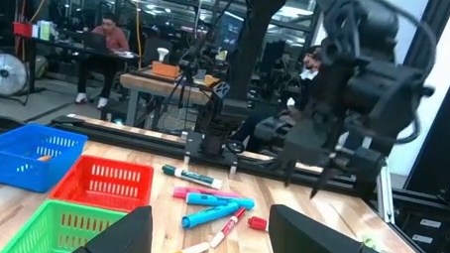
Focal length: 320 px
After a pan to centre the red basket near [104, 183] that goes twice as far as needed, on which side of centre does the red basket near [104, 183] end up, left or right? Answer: Right
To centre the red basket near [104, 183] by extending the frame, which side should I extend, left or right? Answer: Left
